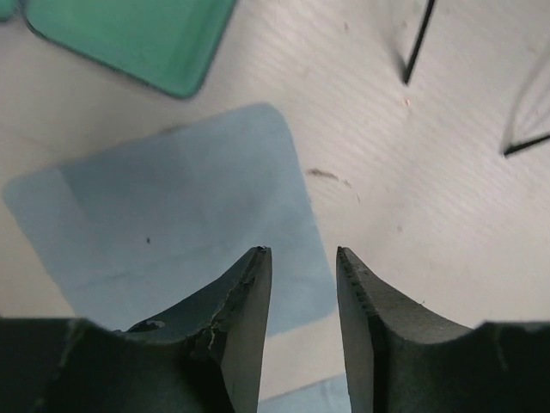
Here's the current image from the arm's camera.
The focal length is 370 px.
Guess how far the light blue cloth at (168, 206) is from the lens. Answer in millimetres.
Roughly 192 millimetres.
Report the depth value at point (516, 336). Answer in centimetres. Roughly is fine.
3 centimetres, roughly.
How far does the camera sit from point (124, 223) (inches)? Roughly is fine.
Depth: 8 inches.
